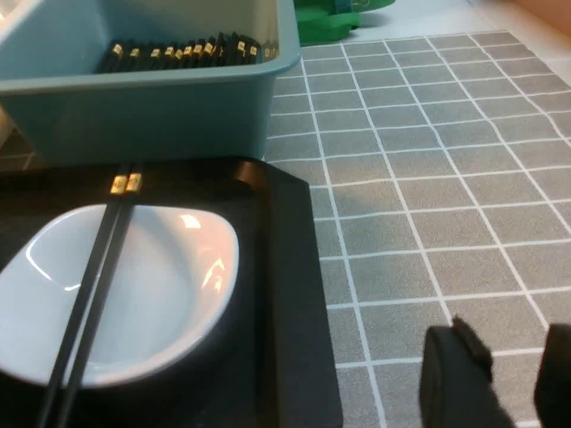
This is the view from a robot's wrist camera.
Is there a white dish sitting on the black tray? Yes, a white dish is sitting on the black tray.
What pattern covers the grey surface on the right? A grid of light lines
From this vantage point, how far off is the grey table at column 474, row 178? 39.5 cm
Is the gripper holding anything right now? No, the dark gripper fingers at the bottom right don't appear to be holding anything.
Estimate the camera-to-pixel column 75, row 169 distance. 40.8 cm
